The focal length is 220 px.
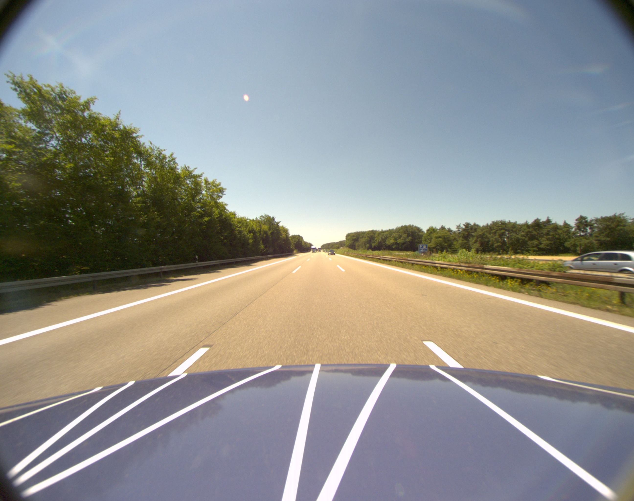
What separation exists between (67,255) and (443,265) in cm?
1862

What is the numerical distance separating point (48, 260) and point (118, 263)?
11.6 feet

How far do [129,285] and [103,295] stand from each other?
3.02 m

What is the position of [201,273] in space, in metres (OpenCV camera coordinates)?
(-8.94, 1.59, 17.11)

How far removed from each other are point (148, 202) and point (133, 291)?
30.9 ft

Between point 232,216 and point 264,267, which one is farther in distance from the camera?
point 232,216

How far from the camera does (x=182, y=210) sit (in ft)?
60.5

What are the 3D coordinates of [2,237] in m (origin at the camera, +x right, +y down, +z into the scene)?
(-11.49, -0.57, 8.11)

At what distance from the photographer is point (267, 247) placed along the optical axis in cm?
4650

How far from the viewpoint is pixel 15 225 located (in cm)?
863

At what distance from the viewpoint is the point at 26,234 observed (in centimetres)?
874

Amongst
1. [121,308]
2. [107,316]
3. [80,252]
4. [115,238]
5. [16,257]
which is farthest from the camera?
[115,238]

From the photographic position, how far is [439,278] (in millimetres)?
11490

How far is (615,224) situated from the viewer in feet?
246

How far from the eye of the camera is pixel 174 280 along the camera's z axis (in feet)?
44.3

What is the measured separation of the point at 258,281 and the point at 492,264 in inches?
431

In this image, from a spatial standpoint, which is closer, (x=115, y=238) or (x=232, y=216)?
(x=115, y=238)

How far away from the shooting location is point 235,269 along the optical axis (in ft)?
65.8

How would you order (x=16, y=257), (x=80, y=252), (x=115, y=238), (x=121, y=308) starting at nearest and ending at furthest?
(x=121, y=308) < (x=16, y=257) < (x=80, y=252) < (x=115, y=238)

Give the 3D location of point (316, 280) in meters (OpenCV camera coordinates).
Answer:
(-0.10, 1.47, 11.75)

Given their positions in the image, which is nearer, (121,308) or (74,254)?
(121,308)

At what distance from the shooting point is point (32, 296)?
29.3ft

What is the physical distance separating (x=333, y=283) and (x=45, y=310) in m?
10.0
